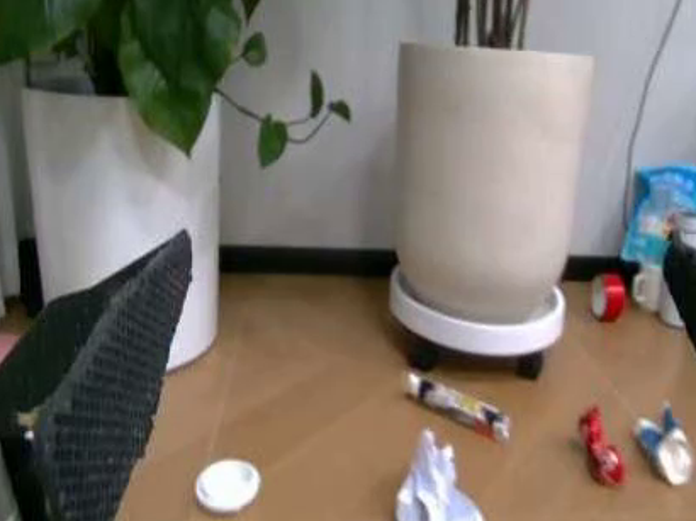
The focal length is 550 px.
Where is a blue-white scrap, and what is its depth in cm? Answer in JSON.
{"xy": [666, 445], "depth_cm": 91.1}
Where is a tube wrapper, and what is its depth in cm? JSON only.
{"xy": [457, 406], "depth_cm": 101.5}
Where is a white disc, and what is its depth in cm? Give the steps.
Position in the image: (228, 487)
Opposite edges: (194, 486), (260, 486)
Apparent span = 260 - 194 = 66 px
Physical span ~ 9.9 cm
Distance from the camera = focal length * physical span / apparent span = 550 * 9.9 / 66 = 82.5 cm
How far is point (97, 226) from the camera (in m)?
1.002
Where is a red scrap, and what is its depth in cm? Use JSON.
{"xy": [600, 448], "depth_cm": 91.4}
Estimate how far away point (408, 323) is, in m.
1.180
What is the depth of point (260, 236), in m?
1.598
